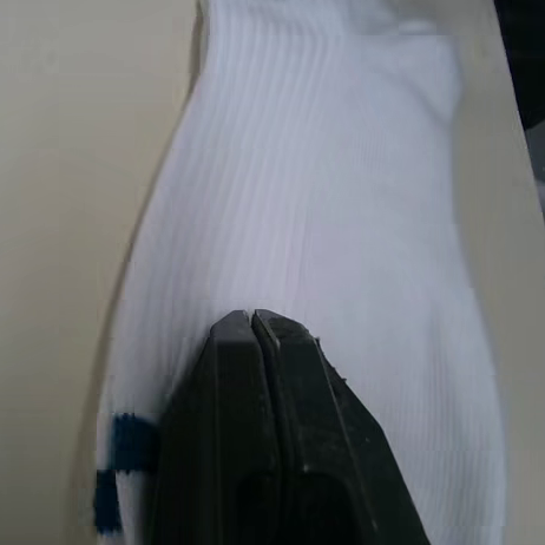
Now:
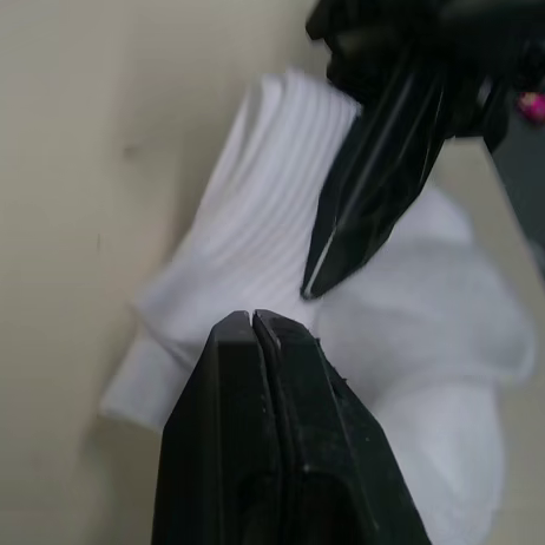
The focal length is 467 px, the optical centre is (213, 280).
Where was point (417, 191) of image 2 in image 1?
moved
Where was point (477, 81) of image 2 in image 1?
out of view
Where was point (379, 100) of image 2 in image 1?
out of view
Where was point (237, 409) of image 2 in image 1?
on the gripper
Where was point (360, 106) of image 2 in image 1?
out of view
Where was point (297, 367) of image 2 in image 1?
on the gripper
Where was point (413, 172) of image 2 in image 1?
moved
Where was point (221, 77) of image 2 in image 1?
out of view
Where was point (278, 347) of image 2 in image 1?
on the gripper
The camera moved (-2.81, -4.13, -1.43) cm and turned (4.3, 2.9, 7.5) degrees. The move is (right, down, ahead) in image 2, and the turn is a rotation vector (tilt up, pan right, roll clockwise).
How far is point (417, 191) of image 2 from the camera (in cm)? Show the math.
In image 1: it moved, so can't triangulate
Depth by eye ≈ 12.6 cm
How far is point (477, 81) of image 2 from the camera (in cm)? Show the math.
In image 1: out of view, so can't triangulate
Depth by eye ≈ 12.2 cm
